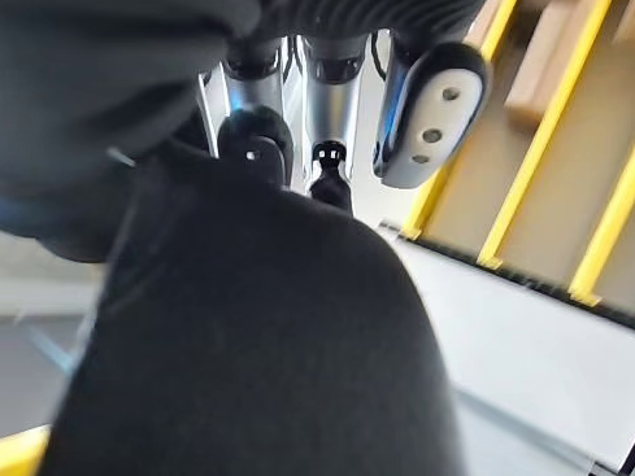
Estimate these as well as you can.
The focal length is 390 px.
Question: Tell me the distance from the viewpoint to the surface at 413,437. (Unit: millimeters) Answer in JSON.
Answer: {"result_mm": 61}

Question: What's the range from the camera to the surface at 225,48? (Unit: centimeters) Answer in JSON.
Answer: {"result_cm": 6}

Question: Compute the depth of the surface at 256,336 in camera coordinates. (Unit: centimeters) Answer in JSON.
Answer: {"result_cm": 6}

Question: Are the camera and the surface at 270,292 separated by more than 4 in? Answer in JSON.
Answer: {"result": false}

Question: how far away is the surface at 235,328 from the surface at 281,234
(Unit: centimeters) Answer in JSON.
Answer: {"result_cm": 2}

